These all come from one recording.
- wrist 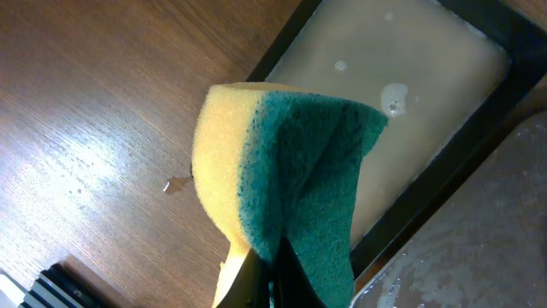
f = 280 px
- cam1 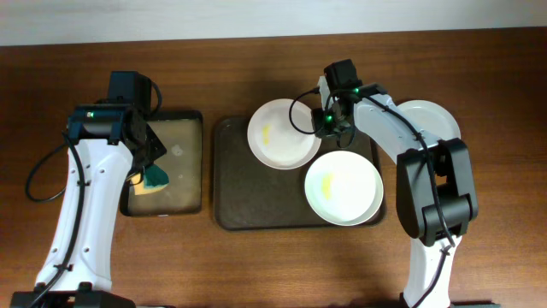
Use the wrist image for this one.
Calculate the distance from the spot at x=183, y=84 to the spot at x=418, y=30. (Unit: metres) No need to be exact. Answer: 0.24 metres
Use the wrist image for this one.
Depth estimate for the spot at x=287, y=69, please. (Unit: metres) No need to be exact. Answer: 0.28 metres
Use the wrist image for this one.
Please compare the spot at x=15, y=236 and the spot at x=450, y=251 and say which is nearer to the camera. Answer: the spot at x=450, y=251
